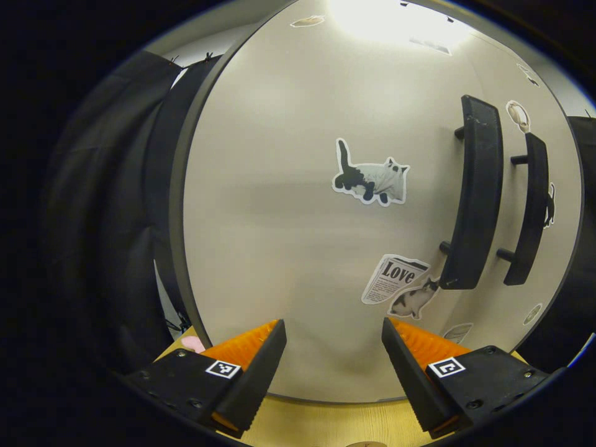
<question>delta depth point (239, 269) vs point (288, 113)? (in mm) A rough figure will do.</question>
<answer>Approx. 31 mm</answer>
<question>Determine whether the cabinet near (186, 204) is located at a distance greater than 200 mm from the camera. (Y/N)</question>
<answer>N</answer>
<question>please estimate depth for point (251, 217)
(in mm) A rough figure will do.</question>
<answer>Approx. 138 mm</answer>
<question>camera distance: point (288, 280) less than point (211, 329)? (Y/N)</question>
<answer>Y</answer>
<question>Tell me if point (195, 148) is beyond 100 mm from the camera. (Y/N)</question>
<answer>Y</answer>
